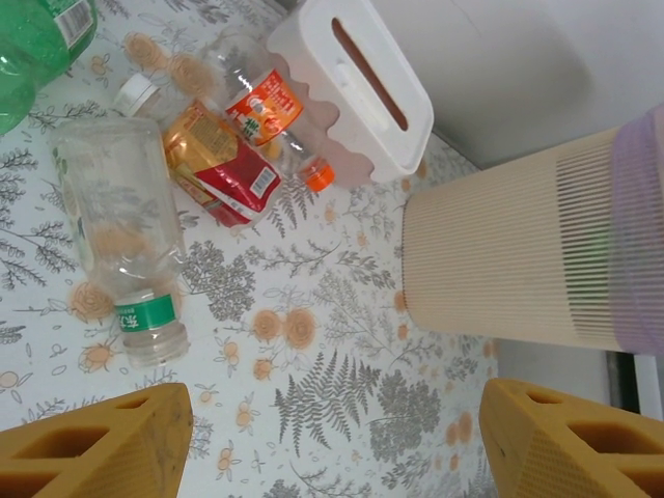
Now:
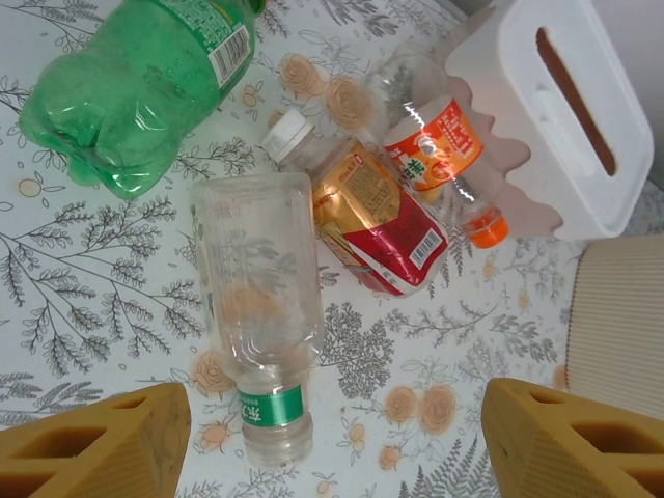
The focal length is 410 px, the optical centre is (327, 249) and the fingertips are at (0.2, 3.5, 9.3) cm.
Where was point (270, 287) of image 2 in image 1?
[133, 212]
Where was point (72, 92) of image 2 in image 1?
out of view
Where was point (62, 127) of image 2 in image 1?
out of view
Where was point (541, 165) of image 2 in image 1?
[348, 120]
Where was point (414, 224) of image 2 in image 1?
[251, 163]
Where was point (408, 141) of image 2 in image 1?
[242, 103]
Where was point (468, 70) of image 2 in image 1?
[283, 47]
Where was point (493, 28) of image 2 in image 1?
[295, 13]
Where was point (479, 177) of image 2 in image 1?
[305, 133]
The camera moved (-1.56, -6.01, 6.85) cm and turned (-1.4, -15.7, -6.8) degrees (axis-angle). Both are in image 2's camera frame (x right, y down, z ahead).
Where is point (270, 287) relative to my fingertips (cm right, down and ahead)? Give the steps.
In image 1: (133, 212)
Lens distortion: small
Corrected for the turn = (133, 212) rotated by (1.4, 15.7, 6.8) degrees = (263, 191)
Parallax in y = 191 - 287 = -96 px
Pixels from centre = 191 - 249 = -58 px
Depth = (focal length * move down - pixels from centre * move ahead) / parallax = (410 * (-6.01) - (-58) * 6.85) / (-96) = (-2464.1 - (-397.3)) / (-96) = -2066.8 / (-96) = 21.5 cm
Right of the camera = (x - centre x) * depth / focal length = (270 - 327) * 21.5 / 410 = -3.0 cm
Down from the camera = (y - centre y) * depth / focal length = (287 - 249) * 21.5 / 410 = 2.0 cm
Offset = (right, down, depth) - fingertips = (-3.0, 2.0, 21.5) - (0.2, 3.5, 9.3) = (-3.2, -1.5, 12.2) cm
Would the fingertips close on that exact spot? no
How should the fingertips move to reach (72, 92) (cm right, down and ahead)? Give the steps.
In image 1: out of view, so can't triangulate
Estimated depth ≈ 15.7 cm
Right of the camera ≈ -9.9 cm
Down from the camera ≈ -6.1 cm
Offset = (right, down, depth) - fingertips = (-9.9, -6.1, 15.7) - (0.2, 3.5, 9.3) = (-10.1, -9.6, 6.4) cm
Would the fingertips close on that exact spot? no
